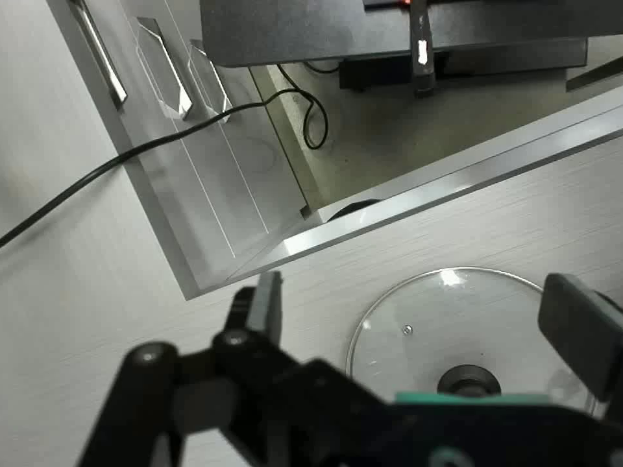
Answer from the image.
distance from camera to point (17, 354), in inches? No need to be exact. About 25 in.
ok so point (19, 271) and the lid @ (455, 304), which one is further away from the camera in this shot I'd go with point (19, 271).
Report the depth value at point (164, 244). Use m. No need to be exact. Maybe 0.58 m.
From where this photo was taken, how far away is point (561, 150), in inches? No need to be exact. About 19 in from the camera.
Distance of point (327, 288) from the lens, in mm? About 519 mm.
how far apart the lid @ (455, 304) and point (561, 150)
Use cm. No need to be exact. The distance is about 19 cm.
